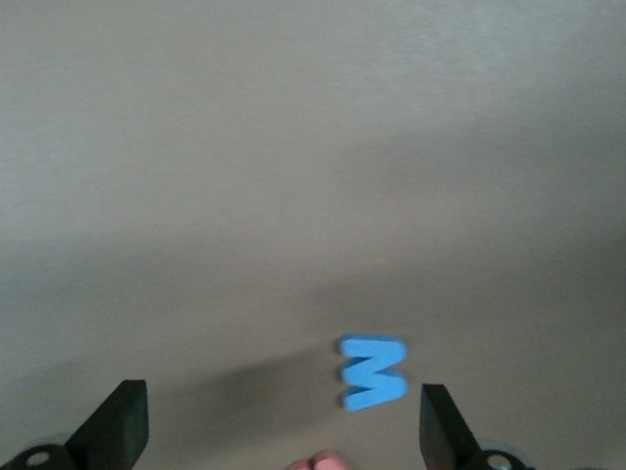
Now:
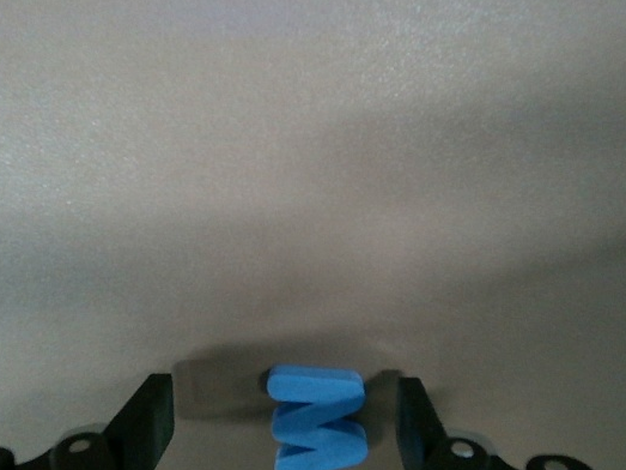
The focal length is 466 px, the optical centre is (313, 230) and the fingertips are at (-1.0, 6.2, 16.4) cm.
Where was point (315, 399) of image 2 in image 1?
[373, 355]
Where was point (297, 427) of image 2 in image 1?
[361, 374]
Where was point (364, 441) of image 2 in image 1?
[405, 383]
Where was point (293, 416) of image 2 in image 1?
[358, 366]
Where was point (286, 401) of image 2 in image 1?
[355, 356]
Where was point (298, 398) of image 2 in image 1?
[362, 354]
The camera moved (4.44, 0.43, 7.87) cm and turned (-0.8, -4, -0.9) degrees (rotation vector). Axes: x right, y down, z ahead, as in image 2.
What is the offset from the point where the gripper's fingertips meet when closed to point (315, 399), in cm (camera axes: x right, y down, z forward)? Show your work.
Same point in image 1: (373, 355)
Lens distortion: small
Corrected for the turn = (373, 355) rotated by (0.8, 4, 0.9) degrees = (404, 351)
Parallax in x = 404 - 315 = 89 px
Pixels from centre = 404 - 313 = 91 px
Depth = (focal length × move right - pixels from centre × move ahead) / parallax = (466 × 4.44 - 91 × 7.87) / 89 = (2069.04 - 716.17) / 89 = 1352.87 / 89 = 15.2 cm
Right of the camera = (x - centre x) × depth / focal length = (315 - 313) × 15.2 / 466 = 0.1 cm
Down from the camera = (y - centre y) × depth / focal length = (399 - 230) × 15.2 / 466 = 5.5 cm
Offset = (right, down, depth) - fingertips = (0.1, 5.5, 15.2) - (-1.0, 6.2, 16.4) = (1.1, -0.7, -1.2) cm
Would the fingertips close on that exact spot? yes
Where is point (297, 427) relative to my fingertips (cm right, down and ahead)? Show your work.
Same point in image 1: (361, 374)
Lens distortion: small
Corrected for the turn = (361, 374) rotated by (0.8, 4, 0.9) degrees = (392, 369)
Parallax in x = 392 - 297 = 95 px
Pixels from centre = 392 - 313 = 79 px
Depth = (focal length × move right - pixels from centre × move ahead) / parallax = (466 × 4.44 - 79 × 7.87) / 95 = (2069.04 - 621.73) / 95 = 1447.31 / 95 = 15.2 cm
Right of the camera = (x - centre x) × depth / focal length = (297 - 313) × 15.2 / 466 = -0.5 cm
Down from the camera = (y - centre y) × depth / focal length = (427 - 230) × 15.2 / 466 = 6.4 cm
Offset = (right, down, depth) - fingertips = (-0.5, 6.4, 15.2) - (-1.0, 6.2, 16.4) = (0.5, 0.2, -1.2) cm
Would the fingertips close on that exact spot? yes
